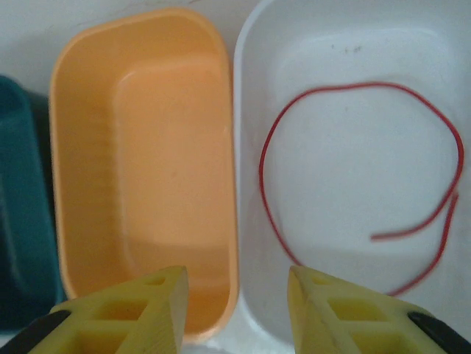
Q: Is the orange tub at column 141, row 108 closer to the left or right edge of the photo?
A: left
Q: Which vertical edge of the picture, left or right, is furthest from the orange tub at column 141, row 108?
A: right
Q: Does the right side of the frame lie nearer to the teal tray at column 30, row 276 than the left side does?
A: no
